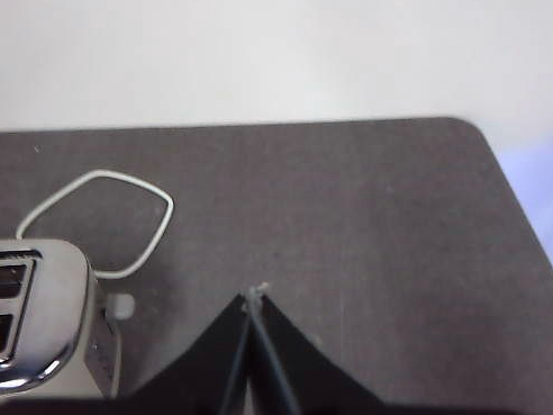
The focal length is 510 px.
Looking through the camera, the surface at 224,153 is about 32.8 in away.
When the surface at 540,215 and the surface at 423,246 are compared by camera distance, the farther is the surface at 540,215.
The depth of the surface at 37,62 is 29.9 in.
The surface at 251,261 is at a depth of 27.4 in.
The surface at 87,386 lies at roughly 18.0 in from the camera.
